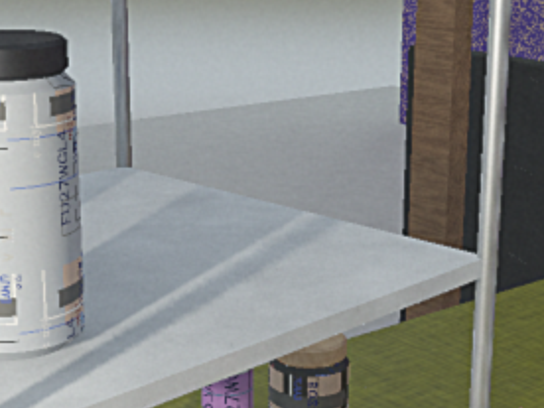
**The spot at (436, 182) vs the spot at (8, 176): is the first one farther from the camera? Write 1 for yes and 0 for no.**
1

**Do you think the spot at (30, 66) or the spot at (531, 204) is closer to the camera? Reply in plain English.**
The spot at (30, 66) is nearer.

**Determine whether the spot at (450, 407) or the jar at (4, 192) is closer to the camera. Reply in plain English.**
The closer one is the jar at (4, 192).

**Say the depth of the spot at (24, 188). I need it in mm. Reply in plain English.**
That's 520 millimeters.

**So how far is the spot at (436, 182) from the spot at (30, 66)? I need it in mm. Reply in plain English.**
Estimated: 1423 millimeters.

